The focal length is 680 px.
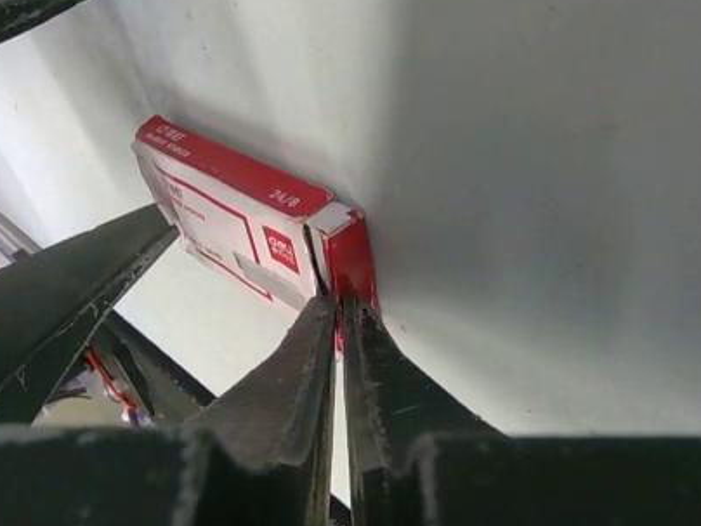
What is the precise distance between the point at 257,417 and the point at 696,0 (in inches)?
2.61

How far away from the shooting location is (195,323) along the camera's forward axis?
0.941 feet

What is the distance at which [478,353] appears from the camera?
0.136 m

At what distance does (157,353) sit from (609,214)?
31.8 cm

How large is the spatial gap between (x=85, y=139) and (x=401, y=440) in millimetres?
227

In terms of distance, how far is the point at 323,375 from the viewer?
0.347 ft

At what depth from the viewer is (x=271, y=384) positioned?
0.093 metres

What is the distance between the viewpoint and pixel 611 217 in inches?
3.64

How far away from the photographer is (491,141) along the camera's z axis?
10.1 cm

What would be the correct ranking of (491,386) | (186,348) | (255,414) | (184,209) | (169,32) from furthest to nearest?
(186,348), (184,209), (169,32), (491,386), (255,414)

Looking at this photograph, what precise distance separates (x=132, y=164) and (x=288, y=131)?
0.111 m

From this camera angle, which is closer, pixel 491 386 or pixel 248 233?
pixel 491 386

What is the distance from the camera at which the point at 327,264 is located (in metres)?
0.142

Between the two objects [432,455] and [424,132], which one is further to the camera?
[424,132]

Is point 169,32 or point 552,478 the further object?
point 169,32

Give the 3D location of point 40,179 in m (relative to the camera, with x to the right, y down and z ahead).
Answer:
(-0.169, -0.045, 0.365)

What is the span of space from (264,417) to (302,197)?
73mm

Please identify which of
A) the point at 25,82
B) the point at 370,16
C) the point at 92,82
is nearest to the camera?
the point at 370,16

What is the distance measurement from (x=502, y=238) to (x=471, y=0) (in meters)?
0.039

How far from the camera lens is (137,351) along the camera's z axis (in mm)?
392

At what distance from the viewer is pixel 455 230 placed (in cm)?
11.9

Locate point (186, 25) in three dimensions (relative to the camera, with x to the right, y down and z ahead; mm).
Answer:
(-37, -54, 150)

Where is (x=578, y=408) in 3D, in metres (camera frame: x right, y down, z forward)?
(0.041, 0.026, 0.122)
